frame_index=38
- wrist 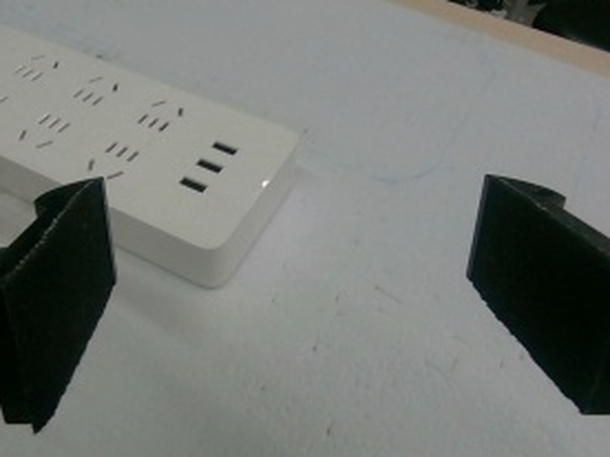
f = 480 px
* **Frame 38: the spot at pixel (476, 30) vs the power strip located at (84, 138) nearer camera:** the power strip located at (84, 138)
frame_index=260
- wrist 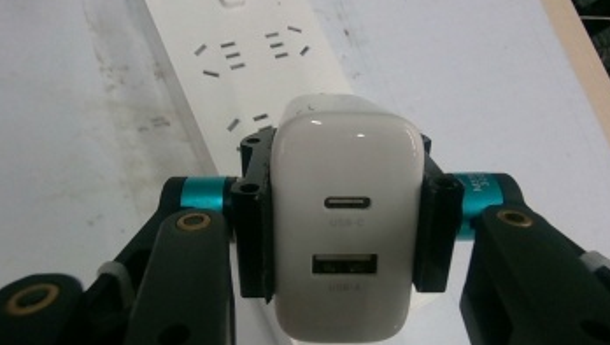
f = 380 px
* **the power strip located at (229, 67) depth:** 189 mm
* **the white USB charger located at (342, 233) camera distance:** 90 mm
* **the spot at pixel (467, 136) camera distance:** 267 mm
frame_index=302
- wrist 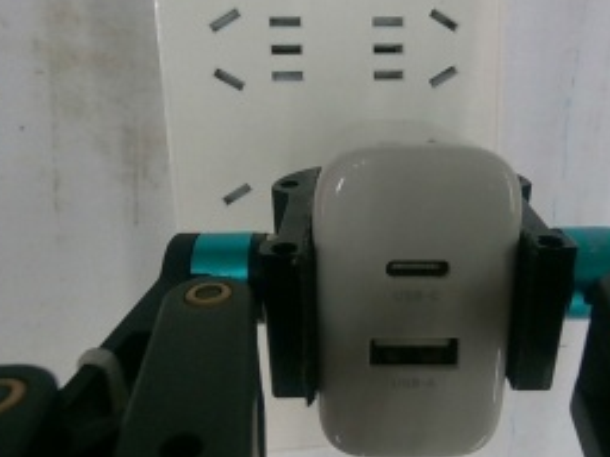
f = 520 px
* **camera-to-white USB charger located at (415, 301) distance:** 89 mm
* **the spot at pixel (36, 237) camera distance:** 163 mm
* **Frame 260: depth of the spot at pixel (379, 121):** 86 mm
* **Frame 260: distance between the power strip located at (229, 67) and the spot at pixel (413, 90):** 134 mm
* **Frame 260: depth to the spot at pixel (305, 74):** 202 mm
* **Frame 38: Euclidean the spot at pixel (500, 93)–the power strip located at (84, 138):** 266 mm
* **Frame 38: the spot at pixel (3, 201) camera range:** 224 mm
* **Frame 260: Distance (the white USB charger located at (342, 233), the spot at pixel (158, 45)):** 149 mm
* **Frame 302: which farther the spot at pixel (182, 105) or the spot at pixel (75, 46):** the spot at pixel (75, 46)
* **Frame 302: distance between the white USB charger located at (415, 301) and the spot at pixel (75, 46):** 123 mm
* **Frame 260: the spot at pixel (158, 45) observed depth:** 189 mm
